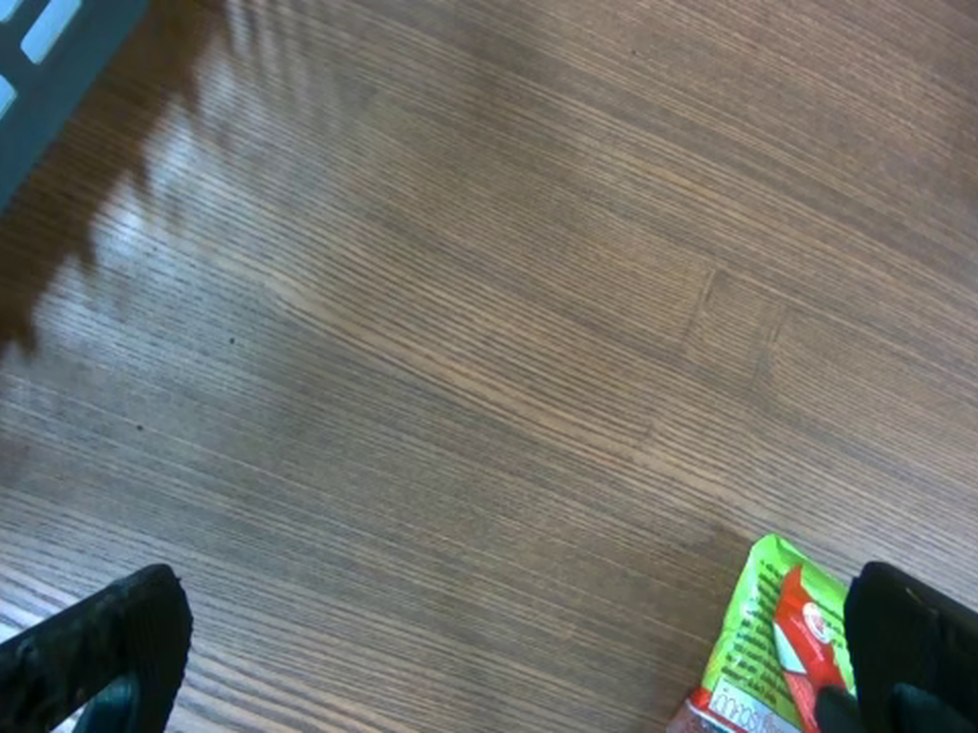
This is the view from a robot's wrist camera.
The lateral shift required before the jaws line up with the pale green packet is 0.08 m to the right.
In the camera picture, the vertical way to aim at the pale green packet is down.
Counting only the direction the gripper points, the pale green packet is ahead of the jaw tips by 0.10 m.
